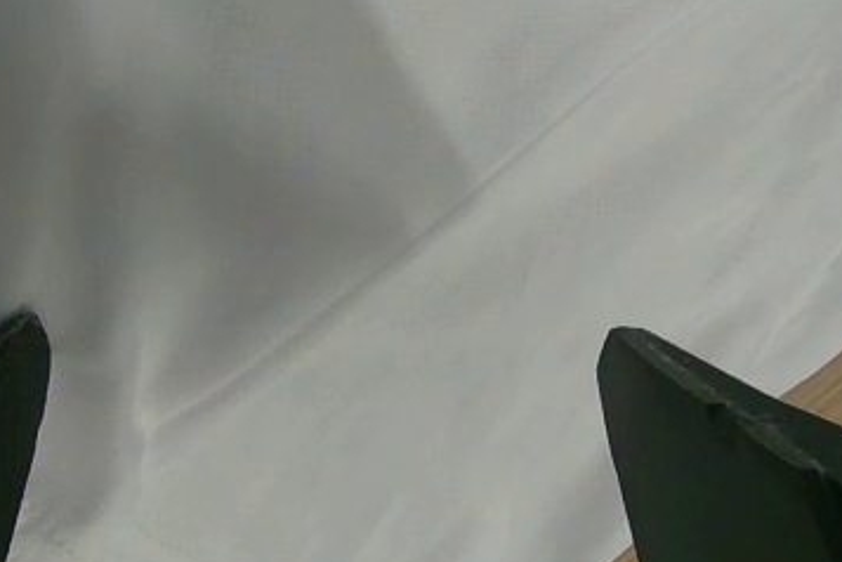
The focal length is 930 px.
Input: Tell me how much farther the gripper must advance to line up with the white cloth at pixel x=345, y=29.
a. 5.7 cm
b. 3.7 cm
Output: b.
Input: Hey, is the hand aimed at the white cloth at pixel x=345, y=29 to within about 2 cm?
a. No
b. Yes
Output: a.
